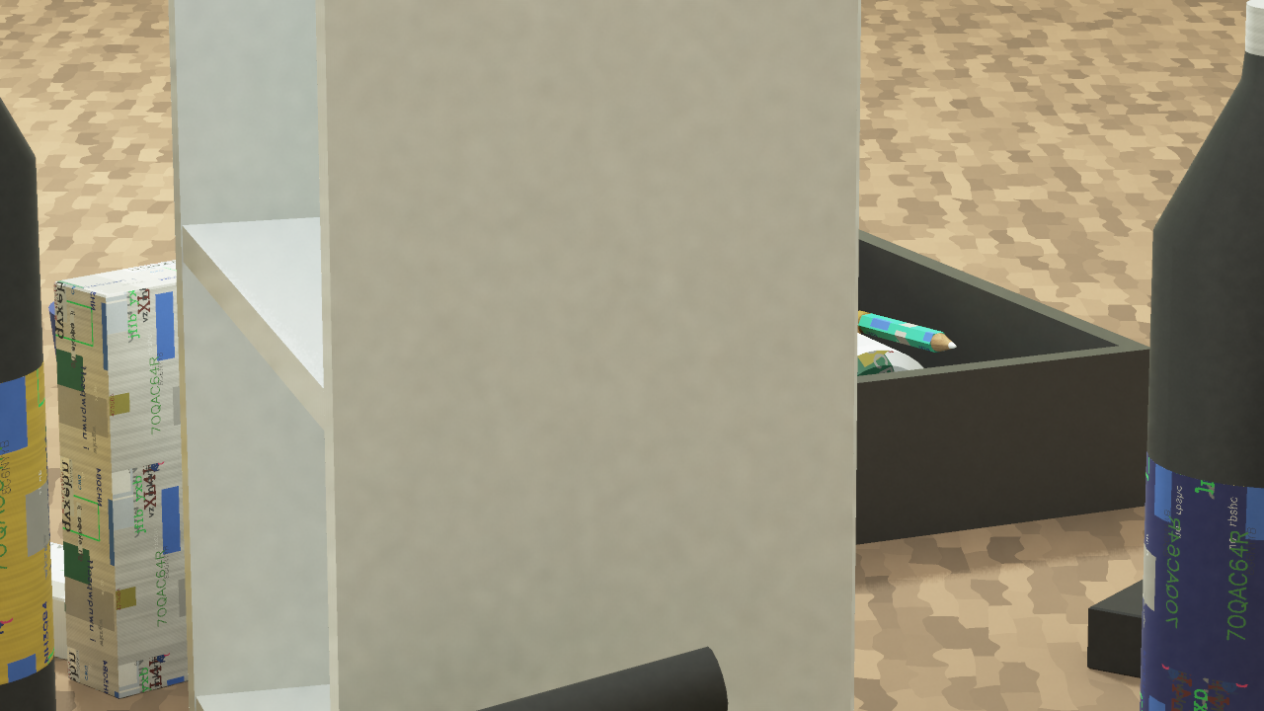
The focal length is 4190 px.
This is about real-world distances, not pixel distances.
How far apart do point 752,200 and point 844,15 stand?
66 mm

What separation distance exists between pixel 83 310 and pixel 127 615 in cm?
12.4

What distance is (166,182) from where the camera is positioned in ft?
8.84

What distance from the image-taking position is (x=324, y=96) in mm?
1304

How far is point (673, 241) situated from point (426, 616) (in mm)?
145

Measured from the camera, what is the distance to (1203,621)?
4.639 ft

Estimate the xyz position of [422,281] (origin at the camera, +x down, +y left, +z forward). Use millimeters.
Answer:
(-23, 66, 1323)

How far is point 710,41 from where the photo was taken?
1.33 metres

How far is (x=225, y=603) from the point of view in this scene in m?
1.62

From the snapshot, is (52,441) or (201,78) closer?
(201,78)

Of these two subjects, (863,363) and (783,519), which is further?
(863,363)

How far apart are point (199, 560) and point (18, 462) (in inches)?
3.87

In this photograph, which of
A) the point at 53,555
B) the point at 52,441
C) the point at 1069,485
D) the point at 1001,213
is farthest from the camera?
the point at 1001,213

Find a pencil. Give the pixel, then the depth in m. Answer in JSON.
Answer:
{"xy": [904, 333], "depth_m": 2.031}

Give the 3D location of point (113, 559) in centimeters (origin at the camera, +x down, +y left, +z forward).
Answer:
(8.1, 20.5, 165.7)

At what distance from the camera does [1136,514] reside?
192.8 centimetres

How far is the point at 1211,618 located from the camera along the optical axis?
1.41 meters

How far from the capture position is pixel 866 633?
1.75 meters
